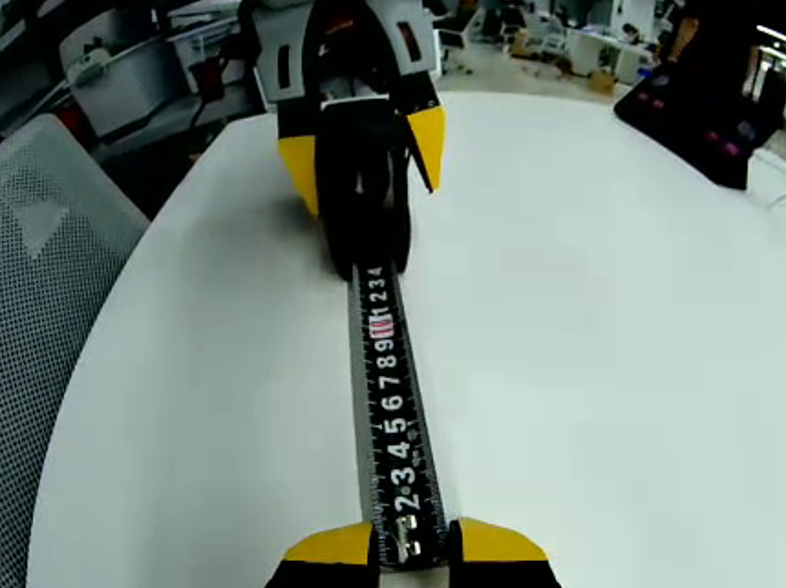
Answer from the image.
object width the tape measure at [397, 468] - 2.6 centimetres
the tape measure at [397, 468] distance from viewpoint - 13.1 centimetres
